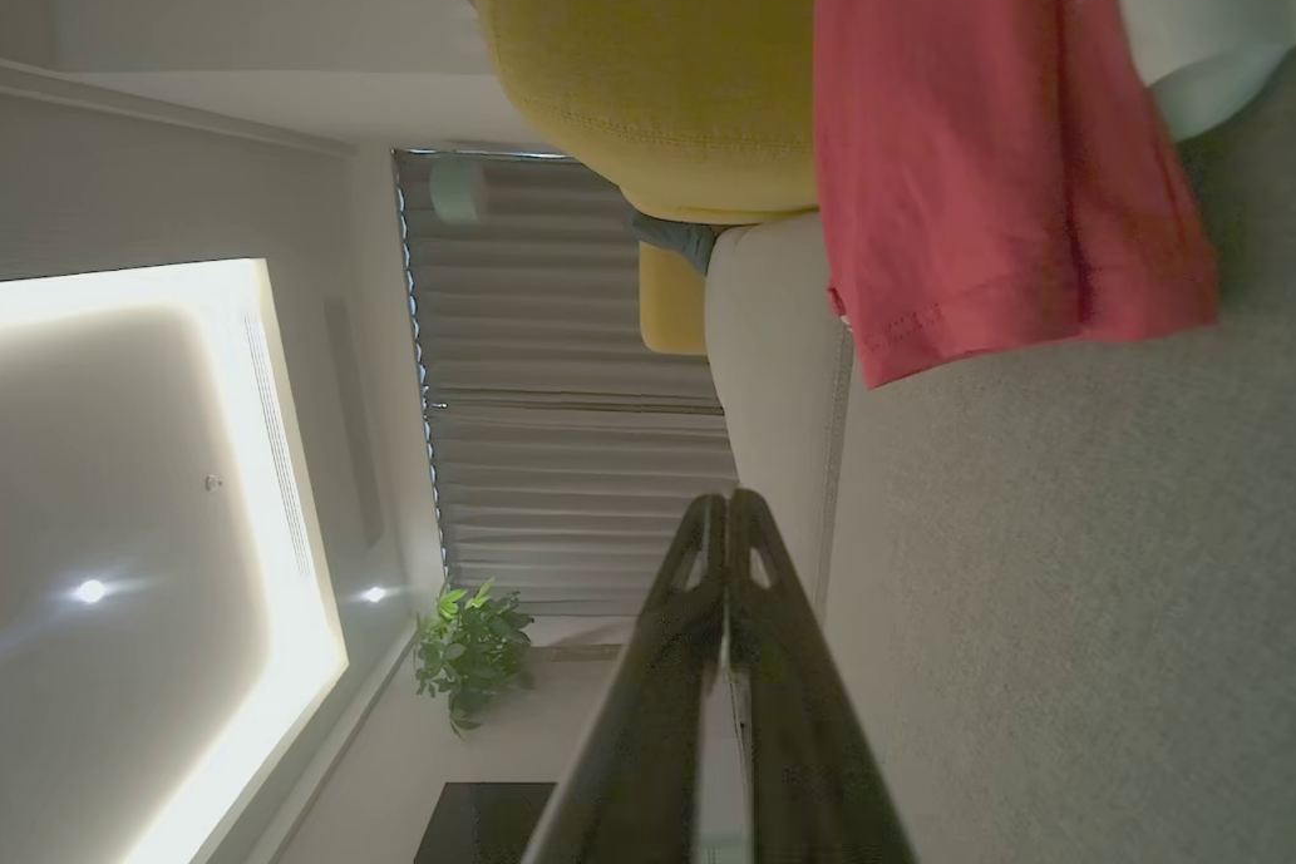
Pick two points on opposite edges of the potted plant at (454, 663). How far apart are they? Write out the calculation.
Physical span ≈ 71.3 cm
Endpoints: (417, 692), (521, 613)
Span in the image = √((521 − 417)² + (692 − 613)²) = 131 px
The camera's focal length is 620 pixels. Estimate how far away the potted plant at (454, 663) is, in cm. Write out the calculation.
Distance from the camera = focal length × physical span / span in the image = 620 × 71.3 / 131 = 337.5 cm
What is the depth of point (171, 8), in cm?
150.4
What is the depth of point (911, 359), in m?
0.205
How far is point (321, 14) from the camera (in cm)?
153.5
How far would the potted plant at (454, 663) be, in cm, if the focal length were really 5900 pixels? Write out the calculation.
Distance from the camera = focal length × physical span / span in the image = 5900 × 71.3 / 131 = 3211.2 cm
